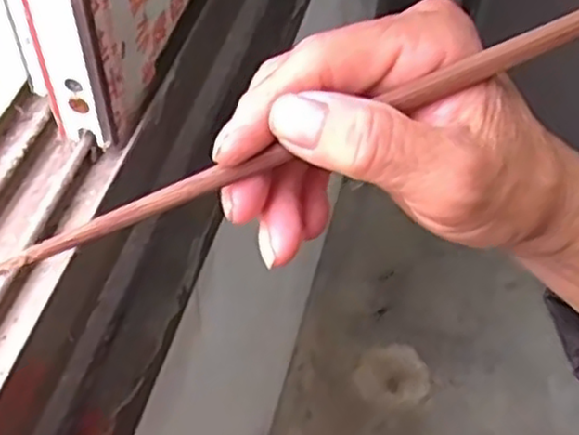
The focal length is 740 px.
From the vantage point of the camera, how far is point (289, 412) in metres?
1.249

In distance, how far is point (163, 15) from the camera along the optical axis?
1.073 feet

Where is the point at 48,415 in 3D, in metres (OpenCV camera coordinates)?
(-0.090, 0.074, 0.280)

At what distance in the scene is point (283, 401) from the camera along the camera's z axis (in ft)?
4.112

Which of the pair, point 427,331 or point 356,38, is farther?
point 427,331

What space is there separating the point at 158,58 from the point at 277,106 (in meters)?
0.136

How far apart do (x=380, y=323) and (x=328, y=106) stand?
113.0cm

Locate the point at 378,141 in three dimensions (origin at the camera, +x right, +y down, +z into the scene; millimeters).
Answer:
(24, -21, 199)

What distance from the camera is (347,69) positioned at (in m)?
0.215

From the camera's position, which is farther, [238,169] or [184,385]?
[184,385]

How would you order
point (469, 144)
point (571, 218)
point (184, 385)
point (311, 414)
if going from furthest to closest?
1. point (311, 414)
2. point (184, 385)
3. point (571, 218)
4. point (469, 144)

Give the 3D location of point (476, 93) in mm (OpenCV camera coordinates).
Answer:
(56, -37, 217)

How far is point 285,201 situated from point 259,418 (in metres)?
1.016

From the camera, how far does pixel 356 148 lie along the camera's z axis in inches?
7.89

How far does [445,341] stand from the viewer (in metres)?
1.265

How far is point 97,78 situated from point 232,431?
0.943 meters

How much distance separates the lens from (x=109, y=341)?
312mm

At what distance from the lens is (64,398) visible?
0.286 m

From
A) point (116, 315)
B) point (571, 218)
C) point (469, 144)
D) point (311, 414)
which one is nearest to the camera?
point (469, 144)

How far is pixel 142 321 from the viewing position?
34.4cm

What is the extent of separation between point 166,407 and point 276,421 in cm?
22.7

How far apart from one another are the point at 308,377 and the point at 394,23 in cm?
112.7

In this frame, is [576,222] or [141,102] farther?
[141,102]
